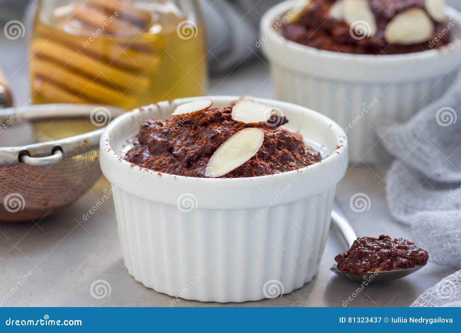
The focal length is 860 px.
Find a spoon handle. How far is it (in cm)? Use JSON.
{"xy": [343, 224], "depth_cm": 33.8}
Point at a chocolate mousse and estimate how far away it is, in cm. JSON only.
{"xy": [221, 131], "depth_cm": 29.9}
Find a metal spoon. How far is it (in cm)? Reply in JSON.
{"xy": [349, 242], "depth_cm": 32.6}
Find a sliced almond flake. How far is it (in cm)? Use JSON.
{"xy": [234, 152], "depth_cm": 29.2}
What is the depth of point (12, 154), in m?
0.319
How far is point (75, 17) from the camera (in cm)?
40.0
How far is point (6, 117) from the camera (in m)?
0.368
